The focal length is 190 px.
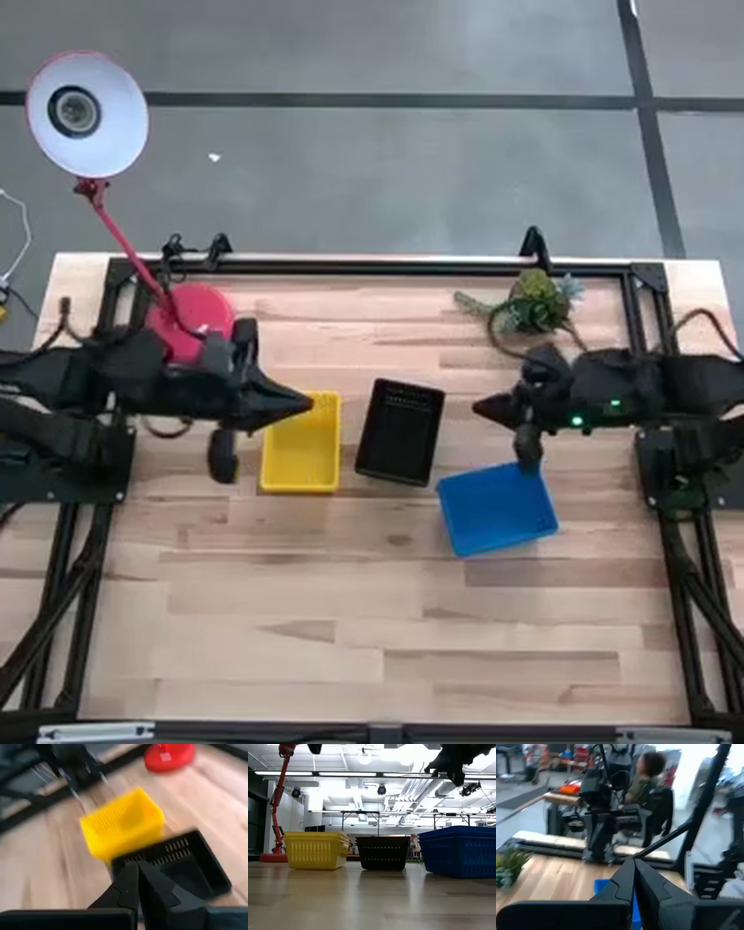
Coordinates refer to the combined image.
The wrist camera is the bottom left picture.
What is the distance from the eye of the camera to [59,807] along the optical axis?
0.63 meters

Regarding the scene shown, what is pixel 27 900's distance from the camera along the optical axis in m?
0.43

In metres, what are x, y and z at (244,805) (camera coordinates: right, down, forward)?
(0.247, -0.064, 0.396)

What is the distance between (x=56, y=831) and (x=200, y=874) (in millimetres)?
403

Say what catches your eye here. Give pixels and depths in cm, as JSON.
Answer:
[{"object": "black basket", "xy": [176, 862], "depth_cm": 35.3}, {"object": "yellow basket", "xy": [125, 823], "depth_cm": 44.9}]

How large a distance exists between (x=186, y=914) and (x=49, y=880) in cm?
44.7

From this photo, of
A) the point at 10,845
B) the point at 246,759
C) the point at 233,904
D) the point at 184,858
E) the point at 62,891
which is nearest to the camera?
the point at 233,904

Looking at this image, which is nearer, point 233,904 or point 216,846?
point 233,904

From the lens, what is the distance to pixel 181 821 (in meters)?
0.42

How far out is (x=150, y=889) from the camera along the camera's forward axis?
0.08 m

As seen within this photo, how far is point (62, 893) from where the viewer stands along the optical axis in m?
0.41

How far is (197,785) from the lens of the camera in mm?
479

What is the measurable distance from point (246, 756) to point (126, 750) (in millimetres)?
390

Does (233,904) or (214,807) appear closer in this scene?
(233,904)

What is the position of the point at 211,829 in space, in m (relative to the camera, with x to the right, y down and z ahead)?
(0.174, -0.015, 0.386)

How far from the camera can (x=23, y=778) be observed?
931 mm

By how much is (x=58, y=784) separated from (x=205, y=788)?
20.85 inches

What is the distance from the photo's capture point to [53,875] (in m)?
0.45
